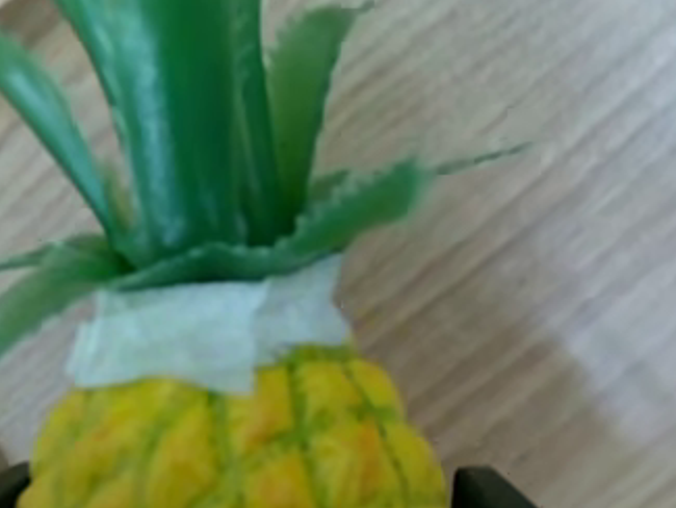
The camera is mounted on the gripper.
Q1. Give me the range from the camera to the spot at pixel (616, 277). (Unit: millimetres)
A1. approximately 131 millimetres

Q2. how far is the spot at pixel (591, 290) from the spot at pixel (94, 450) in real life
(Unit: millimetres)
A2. approximately 83 millimetres

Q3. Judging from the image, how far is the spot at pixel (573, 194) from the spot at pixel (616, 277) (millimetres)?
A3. approximately 15 millimetres

